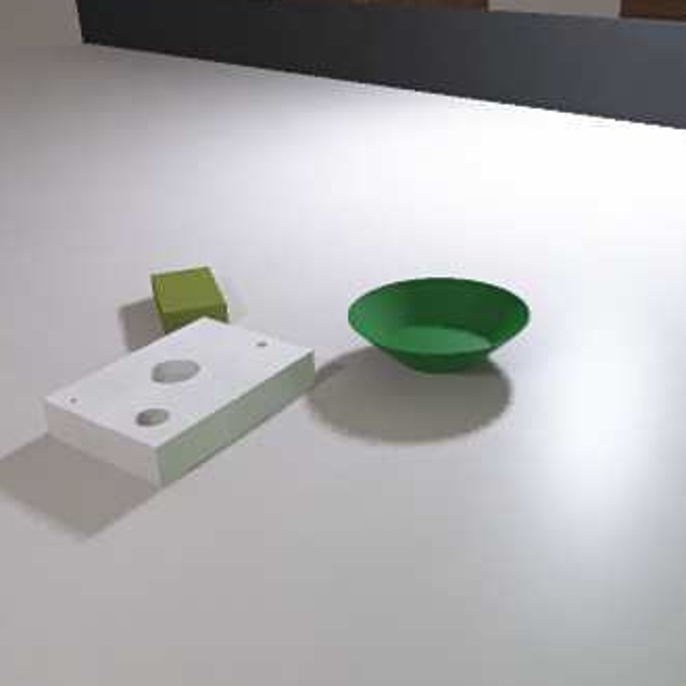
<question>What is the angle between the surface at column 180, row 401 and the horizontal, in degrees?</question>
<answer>0</answer>
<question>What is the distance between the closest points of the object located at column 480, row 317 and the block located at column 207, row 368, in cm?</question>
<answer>3</answer>
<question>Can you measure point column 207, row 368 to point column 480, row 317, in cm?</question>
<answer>20</answer>
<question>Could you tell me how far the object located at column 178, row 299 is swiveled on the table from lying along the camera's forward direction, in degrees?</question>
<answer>15</answer>
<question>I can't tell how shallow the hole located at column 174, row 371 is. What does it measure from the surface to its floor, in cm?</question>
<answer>1</answer>
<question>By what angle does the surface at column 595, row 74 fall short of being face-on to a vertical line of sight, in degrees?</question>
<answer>90</answer>
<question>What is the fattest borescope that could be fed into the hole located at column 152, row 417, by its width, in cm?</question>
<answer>2</answer>
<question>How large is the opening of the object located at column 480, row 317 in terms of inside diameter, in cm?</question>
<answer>12</answer>
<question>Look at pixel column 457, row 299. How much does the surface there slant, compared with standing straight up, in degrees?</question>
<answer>46</answer>
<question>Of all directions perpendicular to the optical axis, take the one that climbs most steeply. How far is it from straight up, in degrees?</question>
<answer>26</answer>
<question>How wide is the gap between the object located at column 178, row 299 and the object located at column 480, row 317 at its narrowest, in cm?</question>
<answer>11</answer>
